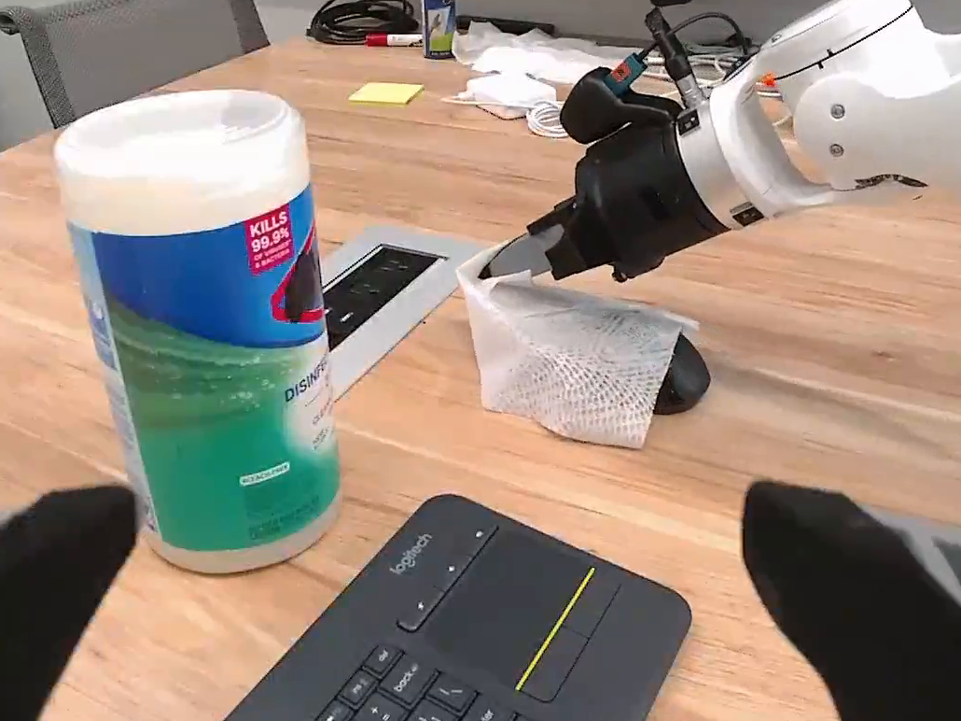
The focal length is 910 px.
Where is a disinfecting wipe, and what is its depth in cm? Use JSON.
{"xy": [192, 183], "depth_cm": 34.6}
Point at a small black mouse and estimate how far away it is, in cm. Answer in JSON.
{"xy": [689, 376], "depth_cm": 53.2}
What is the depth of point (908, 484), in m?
0.47
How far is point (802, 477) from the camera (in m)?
0.48
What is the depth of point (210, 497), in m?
0.41
